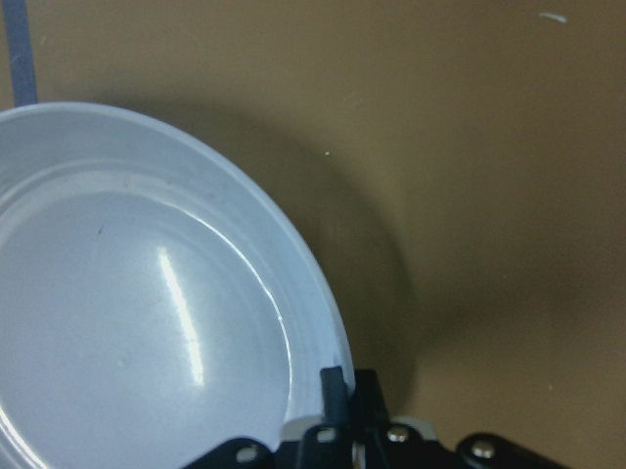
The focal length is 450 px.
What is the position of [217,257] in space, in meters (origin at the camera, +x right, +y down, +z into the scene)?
(-0.037, 0.008, 0.176)

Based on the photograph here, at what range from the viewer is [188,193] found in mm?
172

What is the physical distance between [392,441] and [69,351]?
0.15m

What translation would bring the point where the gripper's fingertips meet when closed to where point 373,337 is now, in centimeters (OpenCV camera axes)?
(1.1, -1.8, 1.6)

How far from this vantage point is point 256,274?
0.572 ft

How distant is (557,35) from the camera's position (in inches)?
5.87

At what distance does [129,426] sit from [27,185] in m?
0.11

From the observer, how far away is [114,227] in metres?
0.18

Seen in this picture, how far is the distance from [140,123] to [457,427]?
168 millimetres

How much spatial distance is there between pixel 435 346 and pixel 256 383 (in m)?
0.07

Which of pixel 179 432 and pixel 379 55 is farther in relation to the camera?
pixel 179 432

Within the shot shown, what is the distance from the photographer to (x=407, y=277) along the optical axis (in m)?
0.17

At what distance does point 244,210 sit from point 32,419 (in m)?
0.14

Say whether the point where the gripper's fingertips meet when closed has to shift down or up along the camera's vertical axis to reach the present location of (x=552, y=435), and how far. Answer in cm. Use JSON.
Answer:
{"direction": "down", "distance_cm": 1.9}

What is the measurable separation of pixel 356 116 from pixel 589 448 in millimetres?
154

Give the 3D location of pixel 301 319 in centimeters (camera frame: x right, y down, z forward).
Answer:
(-0.5, 3.1, 17.1)

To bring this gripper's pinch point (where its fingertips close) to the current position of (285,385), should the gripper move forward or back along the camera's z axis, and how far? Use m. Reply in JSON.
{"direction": "forward", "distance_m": 0.019}

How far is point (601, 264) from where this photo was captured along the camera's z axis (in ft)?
0.53

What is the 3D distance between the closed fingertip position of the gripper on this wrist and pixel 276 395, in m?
0.04

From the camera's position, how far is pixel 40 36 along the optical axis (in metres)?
0.17

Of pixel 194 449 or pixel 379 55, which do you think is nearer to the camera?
pixel 379 55

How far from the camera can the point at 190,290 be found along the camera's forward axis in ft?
0.59

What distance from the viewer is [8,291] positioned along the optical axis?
187 mm

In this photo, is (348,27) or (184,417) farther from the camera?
(184,417)

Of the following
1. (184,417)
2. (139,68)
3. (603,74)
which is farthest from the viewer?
(184,417)

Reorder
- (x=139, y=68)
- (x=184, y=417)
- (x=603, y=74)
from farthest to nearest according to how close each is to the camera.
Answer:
(x=184, y=417) → (x=139, y=68) → (x=603, y=74)

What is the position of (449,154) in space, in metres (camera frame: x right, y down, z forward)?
(0.048, -0.029, 0.160)
